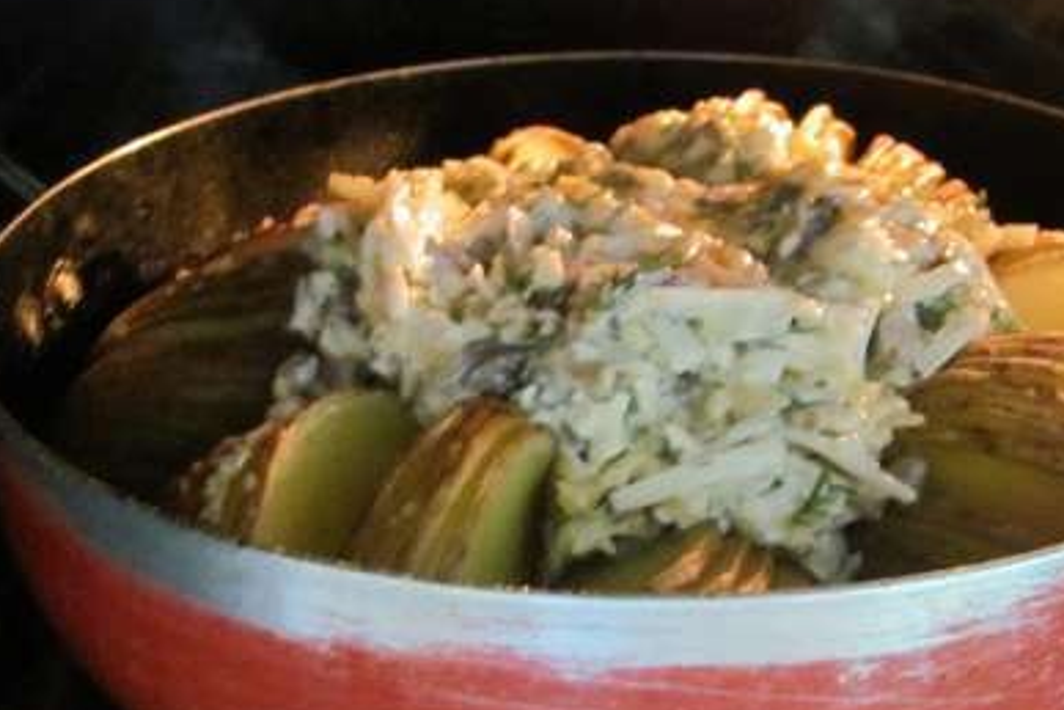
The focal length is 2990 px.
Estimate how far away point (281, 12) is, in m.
0.656
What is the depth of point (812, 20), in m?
0.674
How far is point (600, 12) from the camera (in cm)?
66.9
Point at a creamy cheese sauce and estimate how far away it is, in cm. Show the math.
Location: (666, 312)
Opposite edges: (298, 290), (1007, 323)
Apparent size = sqrt((1007 - 298)^2 + (323 - 290)^2) = 710 px
True size ≈ 12.0 cm
Depth = focal length * true size / apparent size = 2990 * 12.0 / 710 = 50.5 cm
